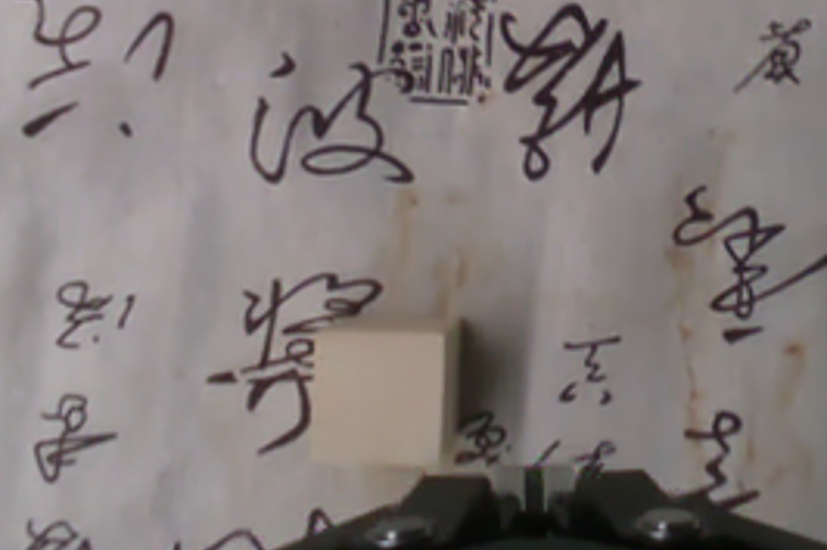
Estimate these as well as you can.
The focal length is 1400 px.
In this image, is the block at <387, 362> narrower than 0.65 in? no
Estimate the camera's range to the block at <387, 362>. 33.3 cm
